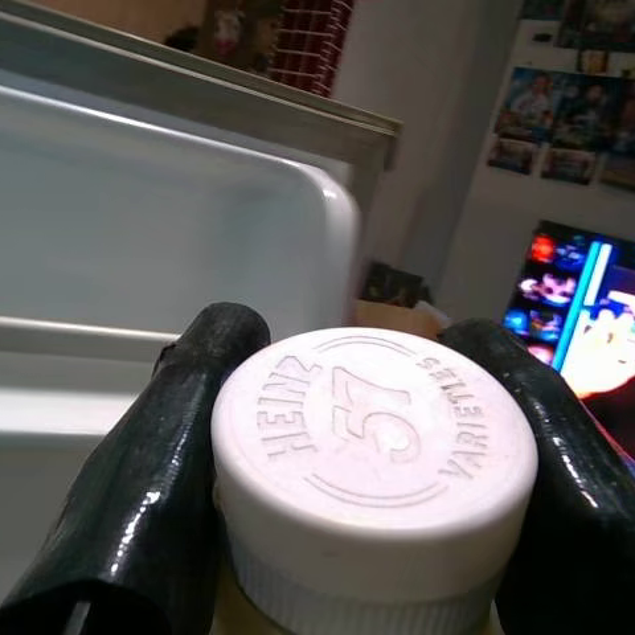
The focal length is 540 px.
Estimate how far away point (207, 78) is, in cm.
26.9
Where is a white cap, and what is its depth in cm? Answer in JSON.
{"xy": [376, 459], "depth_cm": 5.8}
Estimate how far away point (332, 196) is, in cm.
27.8
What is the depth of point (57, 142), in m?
0.235
